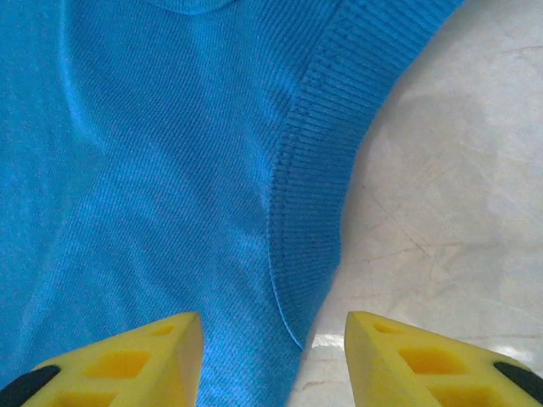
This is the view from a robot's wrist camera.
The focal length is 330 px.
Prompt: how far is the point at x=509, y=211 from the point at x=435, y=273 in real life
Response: Roughly 29 millimetres in a straight line.

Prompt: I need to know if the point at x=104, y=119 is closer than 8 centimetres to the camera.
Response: no

